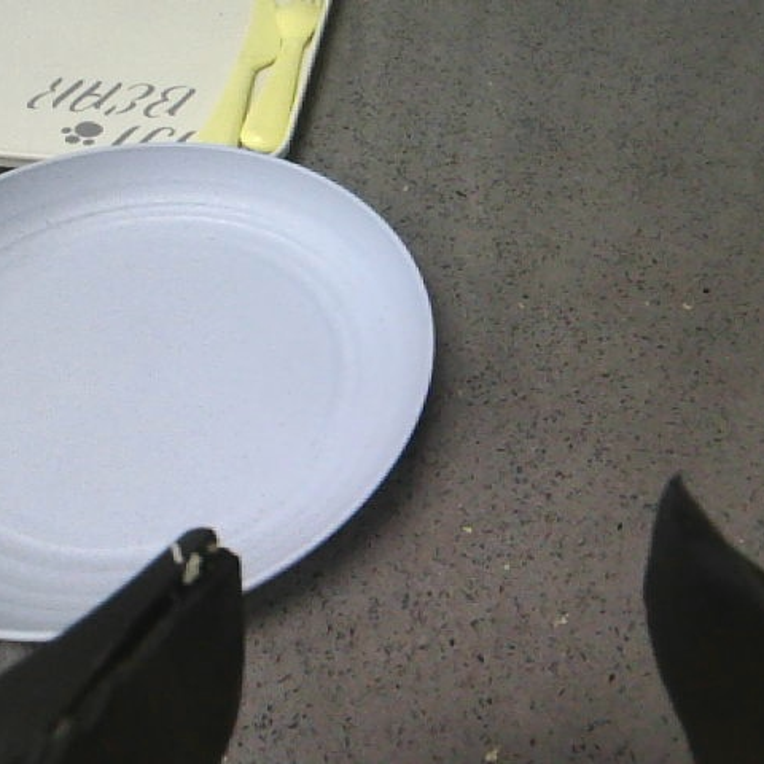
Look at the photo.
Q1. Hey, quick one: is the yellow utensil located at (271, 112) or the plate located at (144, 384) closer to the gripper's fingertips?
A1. The plate.

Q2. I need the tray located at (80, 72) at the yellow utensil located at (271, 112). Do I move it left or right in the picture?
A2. Right.

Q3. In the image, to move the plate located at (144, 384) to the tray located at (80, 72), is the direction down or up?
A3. Up.

